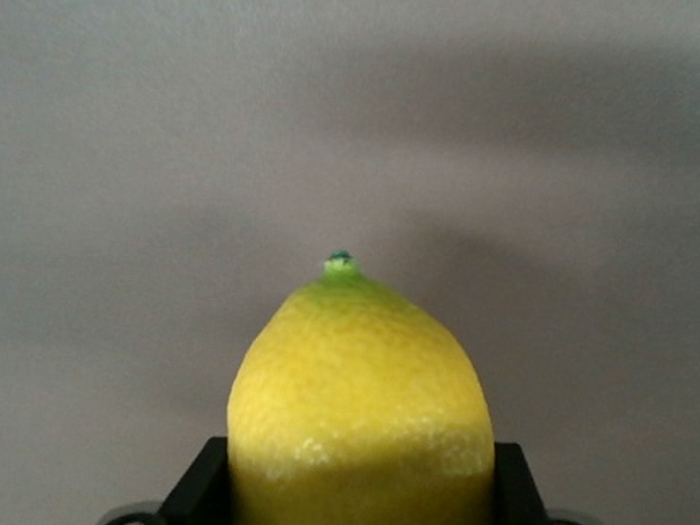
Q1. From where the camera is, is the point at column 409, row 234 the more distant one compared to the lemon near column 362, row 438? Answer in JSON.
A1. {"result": true}

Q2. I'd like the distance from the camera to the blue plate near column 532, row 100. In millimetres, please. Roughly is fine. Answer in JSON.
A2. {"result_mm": null}

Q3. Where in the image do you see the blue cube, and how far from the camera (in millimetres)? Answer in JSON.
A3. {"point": null, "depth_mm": null}

